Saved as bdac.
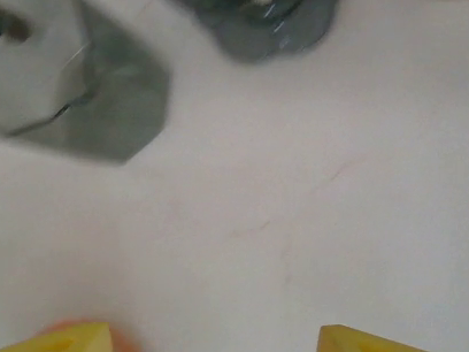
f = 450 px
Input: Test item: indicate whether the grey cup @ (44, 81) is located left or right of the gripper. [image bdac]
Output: Left
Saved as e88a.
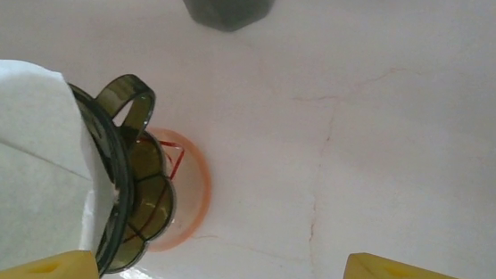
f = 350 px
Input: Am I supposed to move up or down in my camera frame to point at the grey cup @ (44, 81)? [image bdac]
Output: Up
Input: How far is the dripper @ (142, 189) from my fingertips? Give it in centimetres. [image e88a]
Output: 13.1 centimeters
